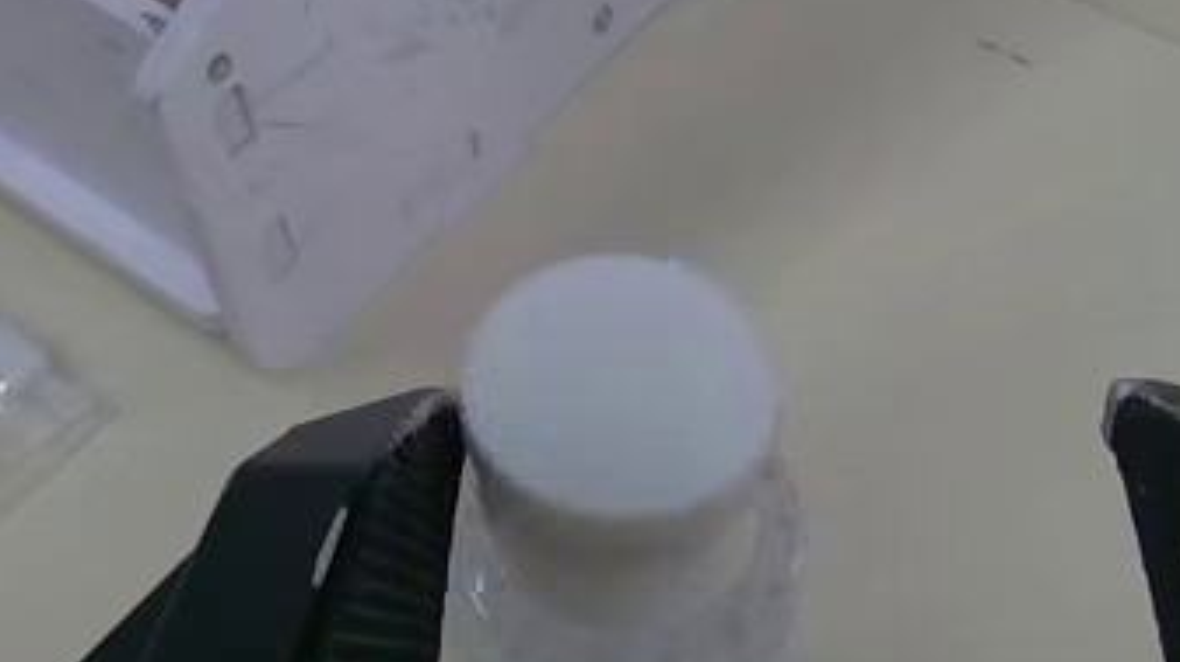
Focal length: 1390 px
The real-world width of the white cap is close to 0.8 inches.
